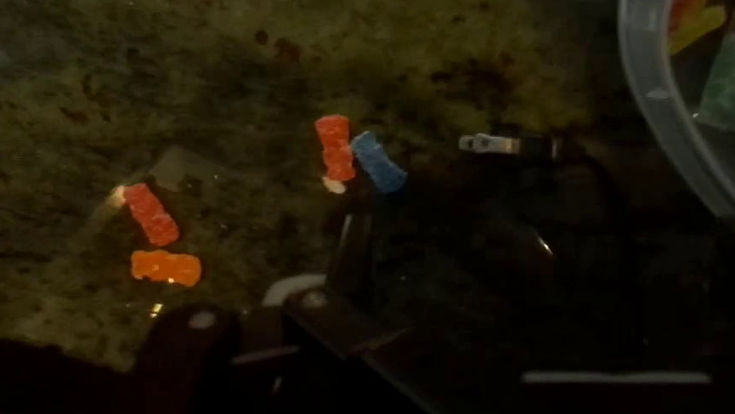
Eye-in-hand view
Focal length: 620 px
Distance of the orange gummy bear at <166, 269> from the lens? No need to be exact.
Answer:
28 cm
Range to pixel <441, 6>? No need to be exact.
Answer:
25 cm
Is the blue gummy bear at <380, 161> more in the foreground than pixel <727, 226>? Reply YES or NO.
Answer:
NO
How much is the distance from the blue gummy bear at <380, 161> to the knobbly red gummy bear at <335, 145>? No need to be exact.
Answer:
2 cm
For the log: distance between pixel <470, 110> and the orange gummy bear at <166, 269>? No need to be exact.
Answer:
15 cm
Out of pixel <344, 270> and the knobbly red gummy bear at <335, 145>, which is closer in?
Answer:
pixel <344, 270>
